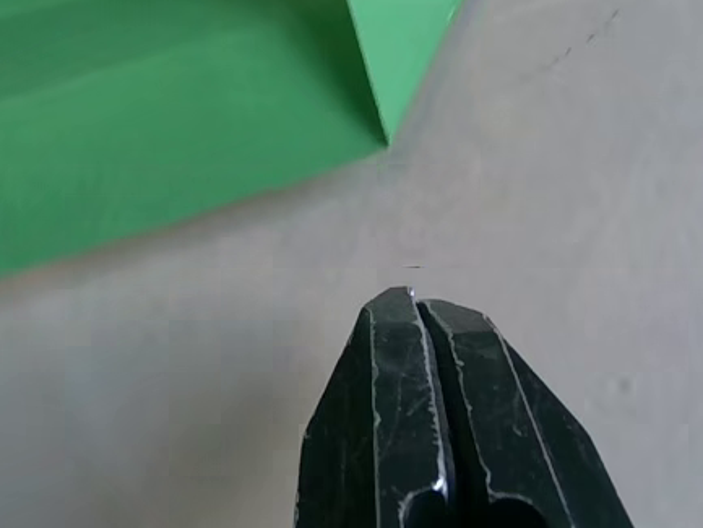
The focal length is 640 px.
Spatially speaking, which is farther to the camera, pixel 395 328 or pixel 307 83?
pixel 307 83

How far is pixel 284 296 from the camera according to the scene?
0.423 ft

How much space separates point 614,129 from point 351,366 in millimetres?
100

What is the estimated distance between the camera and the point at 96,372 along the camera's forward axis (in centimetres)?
12.3

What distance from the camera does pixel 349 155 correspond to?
5.34 inches

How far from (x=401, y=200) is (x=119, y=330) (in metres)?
0.063

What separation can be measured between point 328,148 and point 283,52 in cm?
2.9

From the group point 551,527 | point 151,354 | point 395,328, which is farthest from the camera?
point 151,354

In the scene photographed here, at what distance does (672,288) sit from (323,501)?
0.094 meters

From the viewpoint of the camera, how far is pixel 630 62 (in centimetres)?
15.0

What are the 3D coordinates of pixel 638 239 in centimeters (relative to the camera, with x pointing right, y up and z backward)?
(6.0, 0.5, -13.0)

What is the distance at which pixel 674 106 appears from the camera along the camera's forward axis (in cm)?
14.4

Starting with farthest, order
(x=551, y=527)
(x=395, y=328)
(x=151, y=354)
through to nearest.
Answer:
(x=151, y=354), (x=395, y=328), (x=551, y=527)

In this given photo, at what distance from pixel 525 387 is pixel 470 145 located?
82 millimetres

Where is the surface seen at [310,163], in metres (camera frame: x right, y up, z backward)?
(-0.009, 0.021, -0.135)

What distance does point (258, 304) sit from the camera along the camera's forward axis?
0.128 meters

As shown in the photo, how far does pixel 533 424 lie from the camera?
6.5cm

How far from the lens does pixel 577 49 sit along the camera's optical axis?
0.498 ft

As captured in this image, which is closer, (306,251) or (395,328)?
(395,328)

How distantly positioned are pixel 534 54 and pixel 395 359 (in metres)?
0.108

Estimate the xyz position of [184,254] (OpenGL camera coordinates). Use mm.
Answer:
(-34, 2, -132)

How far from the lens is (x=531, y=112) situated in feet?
0.474
